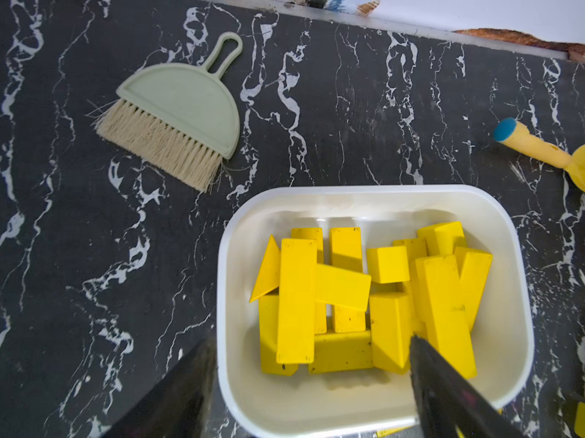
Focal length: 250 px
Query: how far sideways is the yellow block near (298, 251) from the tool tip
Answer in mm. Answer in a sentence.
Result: The arm's lateral step to align the jaws with the yellow block near (298, 251) is 13 mm to the left.
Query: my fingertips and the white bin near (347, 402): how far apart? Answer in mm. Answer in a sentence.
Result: From the fingertips, the distance to the white bin comes to 135 mm.
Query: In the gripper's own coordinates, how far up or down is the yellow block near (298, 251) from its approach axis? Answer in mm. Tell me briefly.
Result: It's 28 mm down.
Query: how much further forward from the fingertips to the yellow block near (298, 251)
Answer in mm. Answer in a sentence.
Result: Along the gripper's pointing direction, the yellow block near (298, 251) lies ahead of the fingertips by 103 mm.
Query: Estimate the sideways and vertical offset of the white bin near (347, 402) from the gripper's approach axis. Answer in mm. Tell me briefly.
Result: Move 26 mm to the right and 124 mm down.
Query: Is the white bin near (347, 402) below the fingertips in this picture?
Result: Yes.
